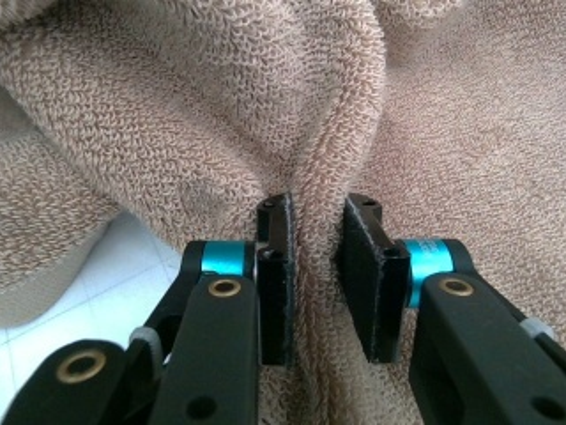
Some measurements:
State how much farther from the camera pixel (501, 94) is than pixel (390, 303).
Roughly 11.2 centimeters

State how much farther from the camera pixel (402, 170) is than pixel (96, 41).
Roughly 5.3 centimeters

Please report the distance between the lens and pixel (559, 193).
Roughly 16.4 centimeters

